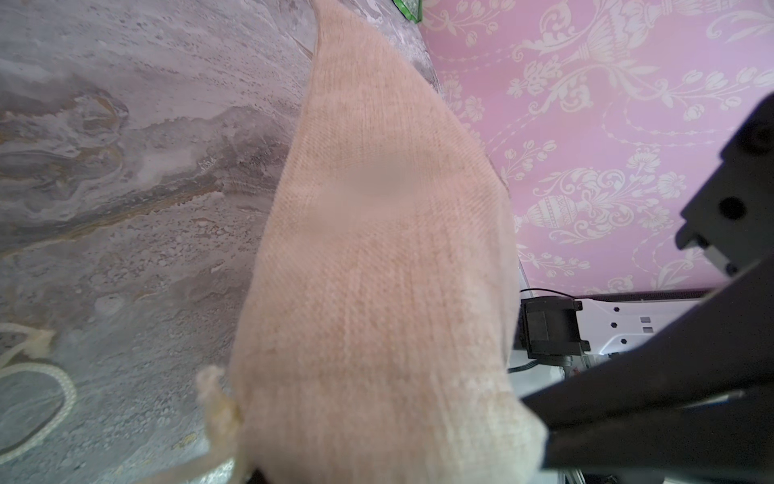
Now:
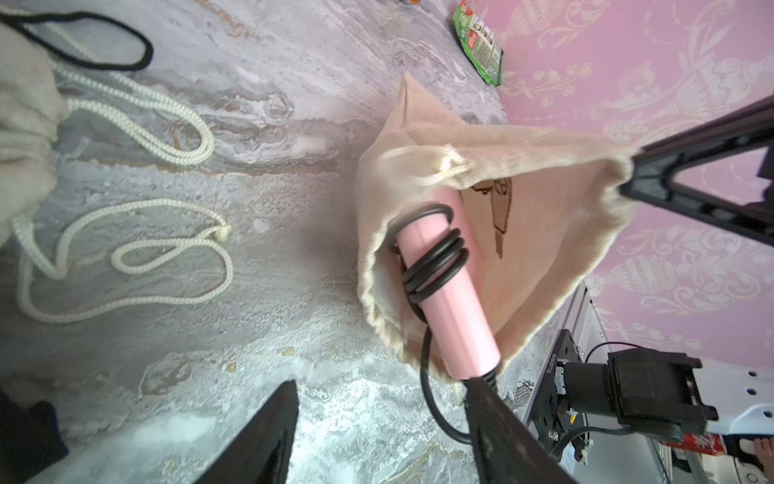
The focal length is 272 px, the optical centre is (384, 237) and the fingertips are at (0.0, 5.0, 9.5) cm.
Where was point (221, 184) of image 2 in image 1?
[18, 270]
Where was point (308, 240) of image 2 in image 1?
[189, 295]
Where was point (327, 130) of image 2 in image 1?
[193, 134]
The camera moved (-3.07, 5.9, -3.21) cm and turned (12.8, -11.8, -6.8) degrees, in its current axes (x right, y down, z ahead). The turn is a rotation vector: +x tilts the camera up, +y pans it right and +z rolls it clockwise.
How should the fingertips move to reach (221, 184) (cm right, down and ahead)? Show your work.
In image 1: (18, 270)
Lens distortion: small
Without the rotation = (18, 270) rotated by (-12.8, 11.8, 6.8) degrees = (131, 287)
Disparity in y = 287 - 184 = 103 px
Pixels from centre = 287 - 237 = 50 px
Depth = (focal length * move down - pixels from centre * move ahead) / disparity = (272 * 5.9 - 50 * (-3.21)) / 103 = (1604.8 - (-160.5)) / 103 = 1765.3 / 103 = 17.1 cm
Right of the camera ≈ -10.2 cm
Down from the camera ≈ -3.1 cm
From the fingertips = (right, down, depth) - fingertips = (-10.2, -3.1, 17.1) - (0.0, 5.0, 9.5) = (-10.2, -8.1, 7.6) cm
If I closed now, would that point be between the fingertips? no
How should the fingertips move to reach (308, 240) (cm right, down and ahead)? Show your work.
In image 1: (189, 295)
Lens distortion: small
Without the rotation = (189, 295) rotated by (-12.8, 11.8, 6.8) degrees = (247, 332)
Disparity in y = 332 - 240 = 92 px
Pixels from centre = 332 - 237 = 95 px
Depth = (focal length * move down - pixels from centre * move ahead) / disparity = (272 * 5.9 - 95 * (-3.21)) / 92 = (1604.8 - (-304.95)) / 92 = 1909.75 / 92 = 20.8 cm
Right of the camera = (x - centre x) * depth / focal length = (308 - 384) * 20.8 / 272 = -5.8 cm
Down from the camera = (y - centre y) * depth / focal length = (240 - 237) * 20.8 / 272 = 0.2 cm
From the fingertips = (right, down, depth) - fingertips = (-5.8, 0.2, 20.8) - (0.0, 5.0, 9.5) = (-5.8, -4.8, 11.3) cm
If I closed now, would that point be between the fingertips? no
